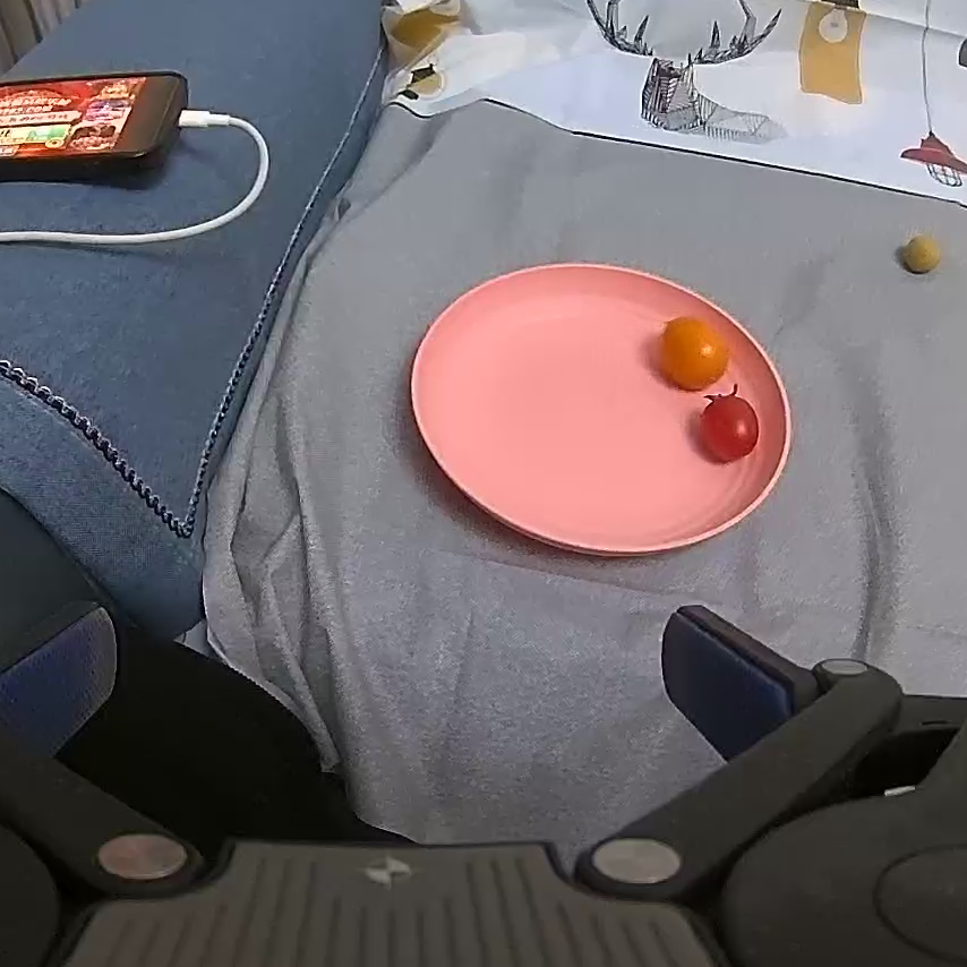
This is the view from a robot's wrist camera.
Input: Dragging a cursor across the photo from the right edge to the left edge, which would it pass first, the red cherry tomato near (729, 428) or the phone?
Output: The red cherry tomato.
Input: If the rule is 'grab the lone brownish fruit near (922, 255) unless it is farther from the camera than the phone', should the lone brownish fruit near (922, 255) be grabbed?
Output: No.
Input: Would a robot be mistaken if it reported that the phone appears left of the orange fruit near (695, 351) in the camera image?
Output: No.
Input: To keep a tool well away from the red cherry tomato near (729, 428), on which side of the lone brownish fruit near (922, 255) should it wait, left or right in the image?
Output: Right.
